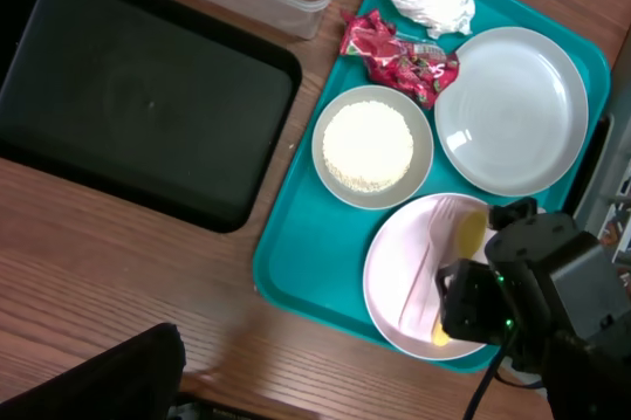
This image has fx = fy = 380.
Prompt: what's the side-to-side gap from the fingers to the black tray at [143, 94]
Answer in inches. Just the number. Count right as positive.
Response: -8.7

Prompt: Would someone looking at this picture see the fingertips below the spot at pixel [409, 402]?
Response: no

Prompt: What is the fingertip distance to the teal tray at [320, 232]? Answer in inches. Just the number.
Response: 12.6

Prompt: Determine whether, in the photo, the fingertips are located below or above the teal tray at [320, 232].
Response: below

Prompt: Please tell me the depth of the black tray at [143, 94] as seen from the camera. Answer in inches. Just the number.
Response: 14.8

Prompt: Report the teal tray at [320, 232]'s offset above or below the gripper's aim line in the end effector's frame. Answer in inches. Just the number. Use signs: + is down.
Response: 5.1

